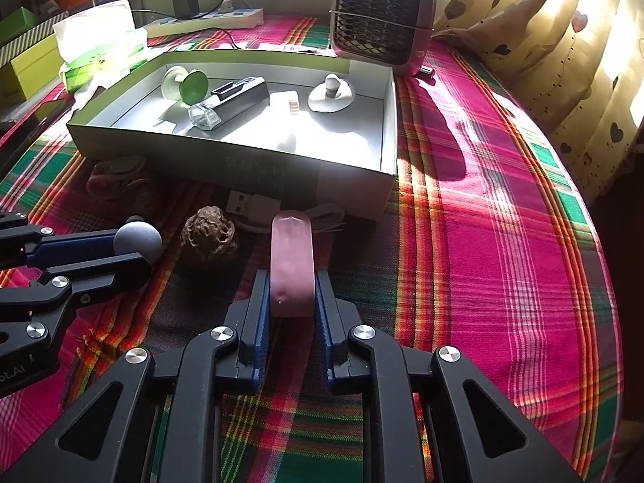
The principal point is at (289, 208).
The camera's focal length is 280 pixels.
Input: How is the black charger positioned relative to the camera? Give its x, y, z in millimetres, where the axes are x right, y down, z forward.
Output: [-199, -396, 404]
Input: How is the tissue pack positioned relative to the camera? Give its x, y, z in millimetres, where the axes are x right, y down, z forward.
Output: [-276, -252, 281]
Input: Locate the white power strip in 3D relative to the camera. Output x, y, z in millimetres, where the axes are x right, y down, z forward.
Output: [-154, -344, 413]
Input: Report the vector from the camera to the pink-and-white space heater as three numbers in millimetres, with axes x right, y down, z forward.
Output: [99, -198, 233]
